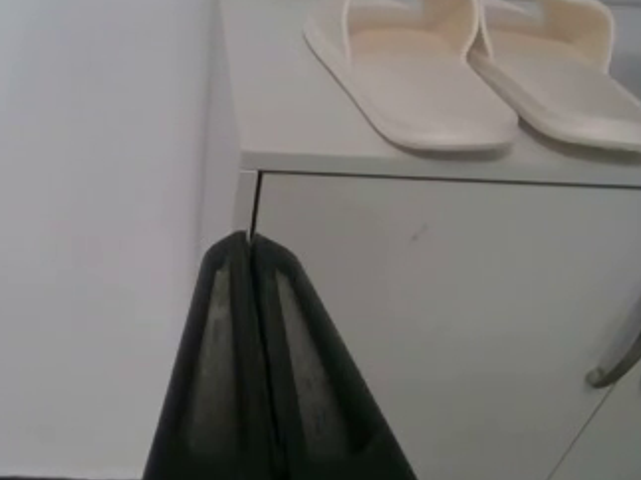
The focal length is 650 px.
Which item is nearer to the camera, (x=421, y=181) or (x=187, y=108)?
(x=421, y=181)

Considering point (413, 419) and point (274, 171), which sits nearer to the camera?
point (274, 171)

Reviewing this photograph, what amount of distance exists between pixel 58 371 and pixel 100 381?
1.83 inches

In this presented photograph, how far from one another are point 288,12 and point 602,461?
0.36m

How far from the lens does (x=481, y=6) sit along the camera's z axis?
35.8 centimetres

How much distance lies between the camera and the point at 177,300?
2.011ft

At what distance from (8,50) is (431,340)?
0.38 m

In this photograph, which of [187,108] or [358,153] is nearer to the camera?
[358,153]

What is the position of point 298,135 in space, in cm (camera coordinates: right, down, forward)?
(-1.2, -4.7, 29.7)

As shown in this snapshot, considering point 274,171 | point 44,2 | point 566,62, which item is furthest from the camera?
point 44,2

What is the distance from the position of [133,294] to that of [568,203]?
414mm

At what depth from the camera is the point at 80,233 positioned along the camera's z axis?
0.56 m

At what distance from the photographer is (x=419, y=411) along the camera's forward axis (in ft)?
1.29

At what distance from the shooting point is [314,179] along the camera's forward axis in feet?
0.97

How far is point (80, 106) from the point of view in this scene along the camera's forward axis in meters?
0.51

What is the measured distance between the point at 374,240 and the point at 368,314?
45 millimetres

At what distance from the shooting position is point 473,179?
0.31 metres

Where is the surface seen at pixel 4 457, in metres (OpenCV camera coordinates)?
(-0.381, 0.264, 0.706)

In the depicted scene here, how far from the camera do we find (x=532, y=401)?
40.1 centimetres

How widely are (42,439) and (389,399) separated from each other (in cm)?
50.5

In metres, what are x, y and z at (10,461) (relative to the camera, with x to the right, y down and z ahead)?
(-0.375, 0.270, 0.710)

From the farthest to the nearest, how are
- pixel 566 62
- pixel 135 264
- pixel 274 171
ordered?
pixel 135 264
pixel 566 62
pixel 274 171

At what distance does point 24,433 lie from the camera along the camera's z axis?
0.69 metres
